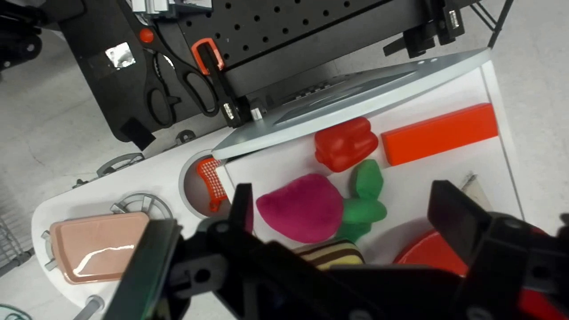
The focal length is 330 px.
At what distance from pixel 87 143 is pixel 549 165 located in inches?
63.14

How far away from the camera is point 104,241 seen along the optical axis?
715mm

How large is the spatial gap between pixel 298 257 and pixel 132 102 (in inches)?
15.22

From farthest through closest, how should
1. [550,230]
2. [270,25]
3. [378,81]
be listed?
1. [550,230]
2. [270,25]
3. [378,81]

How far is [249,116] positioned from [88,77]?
8.14 inches

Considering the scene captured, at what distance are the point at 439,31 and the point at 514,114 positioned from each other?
931mm

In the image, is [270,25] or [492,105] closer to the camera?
[492,105]

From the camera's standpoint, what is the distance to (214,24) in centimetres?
37.6

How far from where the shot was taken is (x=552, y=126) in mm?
1089

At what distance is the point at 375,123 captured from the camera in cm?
28.5

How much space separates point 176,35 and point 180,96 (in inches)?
2.80

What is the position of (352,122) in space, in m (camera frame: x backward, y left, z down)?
(-0.254, -0.053, -0.029)

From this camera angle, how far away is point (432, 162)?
29.0cm

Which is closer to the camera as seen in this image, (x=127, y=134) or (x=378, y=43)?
(x=127, y=134)

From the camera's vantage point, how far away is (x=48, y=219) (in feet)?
2.39

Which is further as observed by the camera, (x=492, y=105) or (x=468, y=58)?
(x=492, y=105)

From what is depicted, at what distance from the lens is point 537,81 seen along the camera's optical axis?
1.06 m

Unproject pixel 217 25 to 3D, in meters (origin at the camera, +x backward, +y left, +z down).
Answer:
(-0.376, 0.077, -0.156)

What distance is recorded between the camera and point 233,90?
0.40 meters

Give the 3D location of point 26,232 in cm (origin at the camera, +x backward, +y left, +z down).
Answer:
(-122.6, 96.7, 27.2)

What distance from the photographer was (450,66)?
0.785 feet

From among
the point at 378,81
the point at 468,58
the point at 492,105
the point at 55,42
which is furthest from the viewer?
the point at 55,42

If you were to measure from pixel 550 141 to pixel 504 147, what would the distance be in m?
1.08
